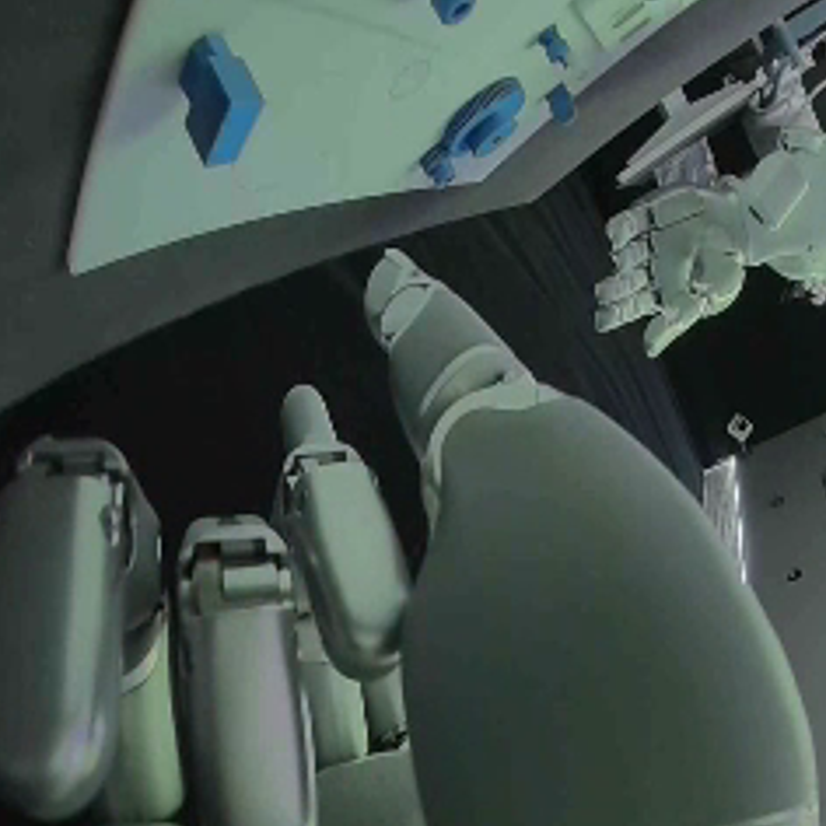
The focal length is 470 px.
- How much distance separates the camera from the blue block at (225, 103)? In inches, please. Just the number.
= 4.0
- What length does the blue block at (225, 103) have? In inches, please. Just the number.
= 1.2
